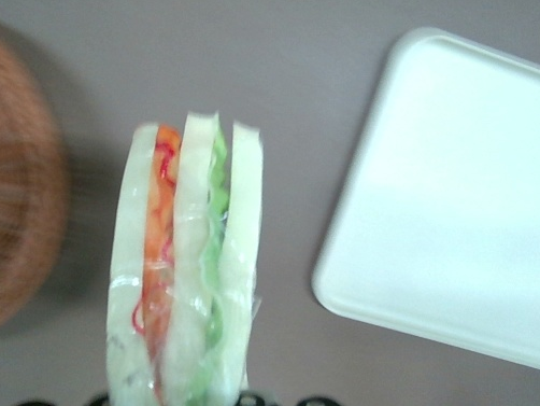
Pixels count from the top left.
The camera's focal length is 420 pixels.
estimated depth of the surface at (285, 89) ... 371 millimeters
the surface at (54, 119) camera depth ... 350 millimeters
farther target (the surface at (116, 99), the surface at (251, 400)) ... The surface at (116, 99)
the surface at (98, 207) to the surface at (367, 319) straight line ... 277 millimeters
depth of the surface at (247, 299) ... 115 millimeters
